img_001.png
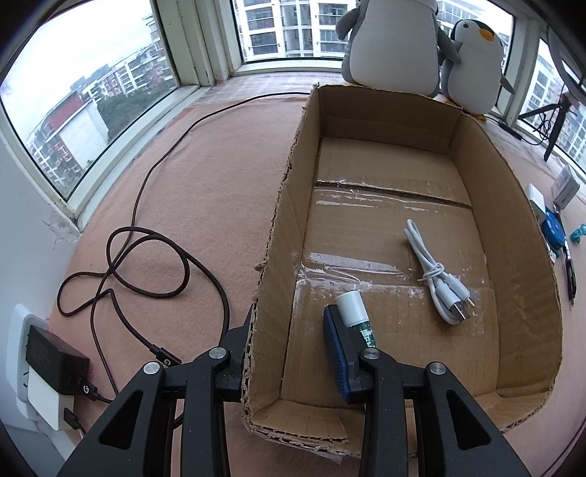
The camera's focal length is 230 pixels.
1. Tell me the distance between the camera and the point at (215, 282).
151 mm
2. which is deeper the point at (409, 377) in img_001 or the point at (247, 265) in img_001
The point at (247, 265) in img_001
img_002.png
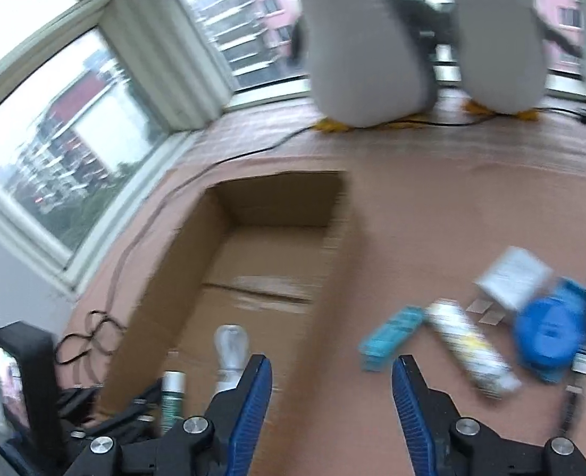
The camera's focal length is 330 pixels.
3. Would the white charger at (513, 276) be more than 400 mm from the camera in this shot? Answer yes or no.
No
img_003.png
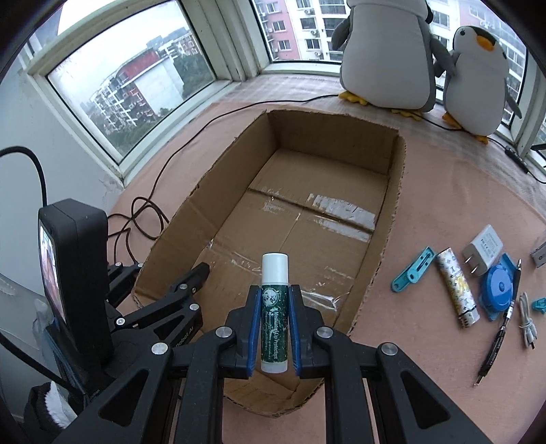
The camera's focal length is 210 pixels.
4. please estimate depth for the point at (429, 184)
200 mm
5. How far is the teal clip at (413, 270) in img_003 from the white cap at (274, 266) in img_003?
118 mm
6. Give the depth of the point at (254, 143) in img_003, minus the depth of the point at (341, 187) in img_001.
51 mm
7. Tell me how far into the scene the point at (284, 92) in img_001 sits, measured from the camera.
312 mm
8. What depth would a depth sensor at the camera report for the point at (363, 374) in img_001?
72 mm
